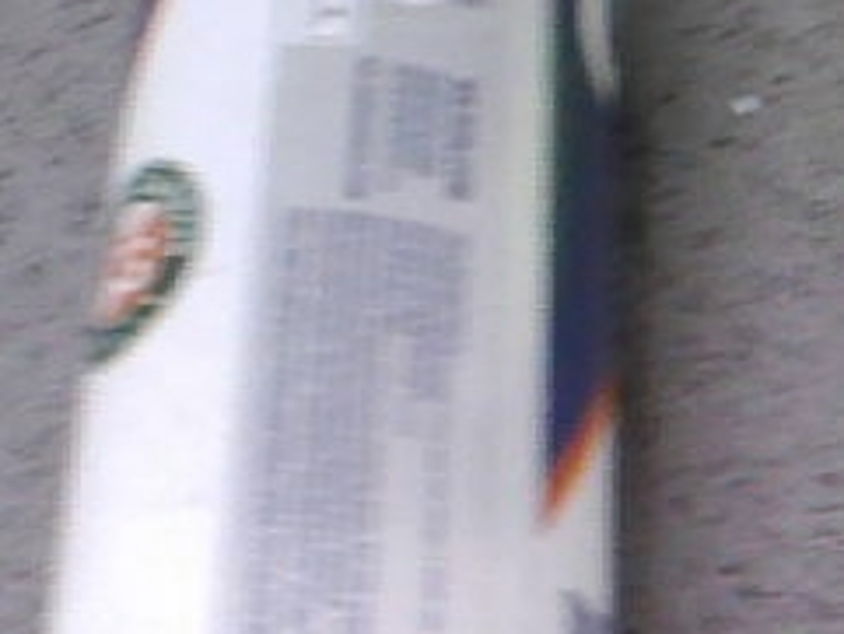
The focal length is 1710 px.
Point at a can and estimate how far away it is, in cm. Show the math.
Pixel: (344, 488)
Opposite edges: (73, 466), (616, 468)
Size in the image = sqrt((616 - 73)^2 + (468 - 466)^2) = 543 px
Physical size ≈ 6.7 cm
Depth = focal length * physical size / size in the image = 1710 * 6.7 / 543 = 21.1 cm
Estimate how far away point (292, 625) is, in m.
0.187
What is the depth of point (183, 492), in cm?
19.5
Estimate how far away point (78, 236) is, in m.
0.298
